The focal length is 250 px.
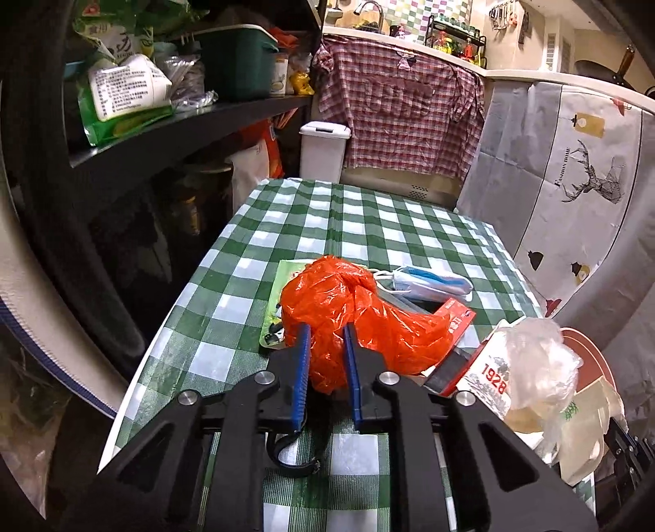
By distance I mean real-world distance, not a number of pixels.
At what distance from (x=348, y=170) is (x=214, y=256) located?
107.5cm

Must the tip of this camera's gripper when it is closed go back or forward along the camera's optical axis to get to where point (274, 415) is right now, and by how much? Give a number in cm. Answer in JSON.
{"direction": "back", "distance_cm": 6.8}

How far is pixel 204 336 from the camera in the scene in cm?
19.1

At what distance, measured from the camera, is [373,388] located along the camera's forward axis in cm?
7.4

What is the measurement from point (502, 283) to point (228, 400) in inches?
14.89

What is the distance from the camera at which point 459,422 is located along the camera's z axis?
5.2cm

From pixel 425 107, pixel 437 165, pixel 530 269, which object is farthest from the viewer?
pixel 437 165

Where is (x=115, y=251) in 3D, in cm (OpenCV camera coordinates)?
(-31.8, -2.3, 27.7)

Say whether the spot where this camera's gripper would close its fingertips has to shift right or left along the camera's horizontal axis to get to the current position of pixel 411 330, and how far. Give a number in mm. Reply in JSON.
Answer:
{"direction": "right", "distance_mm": 46}

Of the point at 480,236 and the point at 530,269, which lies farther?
the point at 530,269

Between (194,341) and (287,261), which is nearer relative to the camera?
(194,341)

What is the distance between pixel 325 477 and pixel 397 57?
130.0 cm

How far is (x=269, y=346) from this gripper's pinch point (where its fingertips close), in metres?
0.076

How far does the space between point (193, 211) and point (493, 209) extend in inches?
39.57

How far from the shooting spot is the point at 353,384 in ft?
0.251

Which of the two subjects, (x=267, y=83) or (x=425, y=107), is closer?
(x=267, y=83)

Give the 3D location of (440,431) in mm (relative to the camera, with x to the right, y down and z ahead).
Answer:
(35, 51, 60)

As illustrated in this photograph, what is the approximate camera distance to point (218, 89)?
13.63 inches

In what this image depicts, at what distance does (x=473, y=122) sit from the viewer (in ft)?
2.981

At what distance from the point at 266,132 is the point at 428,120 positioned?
76.5 cm

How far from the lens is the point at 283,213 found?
1.201 ft

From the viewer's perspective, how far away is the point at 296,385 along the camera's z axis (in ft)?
0.246

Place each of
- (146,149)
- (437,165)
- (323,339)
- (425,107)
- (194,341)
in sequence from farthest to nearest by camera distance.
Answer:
(437,165) → (425,107) → (194,341) → (146,149) → (323,339)

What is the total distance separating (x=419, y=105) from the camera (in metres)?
0.933

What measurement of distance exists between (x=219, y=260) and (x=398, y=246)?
231 millimetres

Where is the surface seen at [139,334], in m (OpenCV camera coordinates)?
(-0.161, 0.058, 0.166)

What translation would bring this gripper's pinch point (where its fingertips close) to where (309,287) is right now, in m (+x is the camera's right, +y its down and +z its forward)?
(-0.010, -0.024, 0.006)
